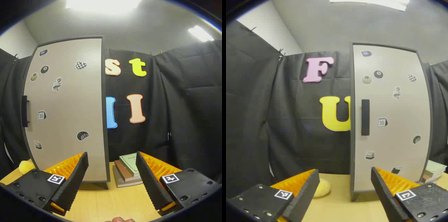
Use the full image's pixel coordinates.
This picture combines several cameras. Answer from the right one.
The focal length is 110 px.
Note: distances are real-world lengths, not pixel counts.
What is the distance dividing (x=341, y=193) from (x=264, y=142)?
77.3 centimetres

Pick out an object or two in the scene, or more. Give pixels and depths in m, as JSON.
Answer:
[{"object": "tall pale cabinet", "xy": [389, 117], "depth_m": 0.416}]

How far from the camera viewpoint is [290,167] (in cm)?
82.5

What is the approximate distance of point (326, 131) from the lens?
87.0cm

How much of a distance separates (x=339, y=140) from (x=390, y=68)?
2.269 feet

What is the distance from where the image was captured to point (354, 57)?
0.459 meters

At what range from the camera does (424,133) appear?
15.16 inches

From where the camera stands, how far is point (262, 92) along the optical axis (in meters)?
0.832

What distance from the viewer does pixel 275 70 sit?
0.967 meters

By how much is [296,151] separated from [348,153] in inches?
17.83

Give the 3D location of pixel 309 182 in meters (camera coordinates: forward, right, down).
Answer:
(0.103, -0.036, 0.095)

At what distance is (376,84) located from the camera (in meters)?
0.433

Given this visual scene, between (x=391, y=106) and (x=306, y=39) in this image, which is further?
(x=306, y=39)

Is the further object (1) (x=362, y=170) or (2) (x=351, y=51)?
(2) (x=351, y=51)

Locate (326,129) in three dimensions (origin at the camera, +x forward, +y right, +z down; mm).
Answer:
(872, -85, 169)

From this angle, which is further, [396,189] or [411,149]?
[411,149]

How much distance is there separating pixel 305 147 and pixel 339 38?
236.1cm

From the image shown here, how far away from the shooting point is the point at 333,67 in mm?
1007
